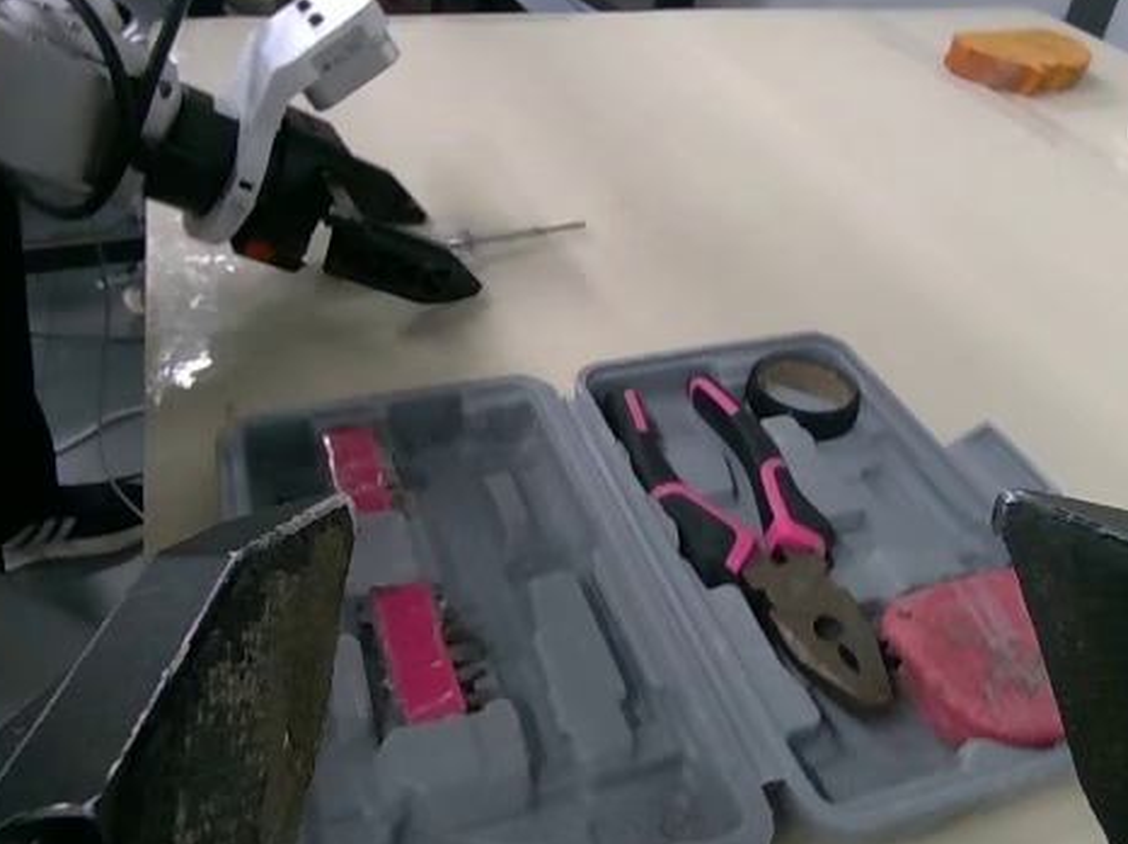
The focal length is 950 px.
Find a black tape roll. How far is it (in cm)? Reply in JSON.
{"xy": [783, 376], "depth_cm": 37.1}
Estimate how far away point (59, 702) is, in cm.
6.0
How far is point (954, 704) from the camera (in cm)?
25.6
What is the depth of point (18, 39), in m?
0.317
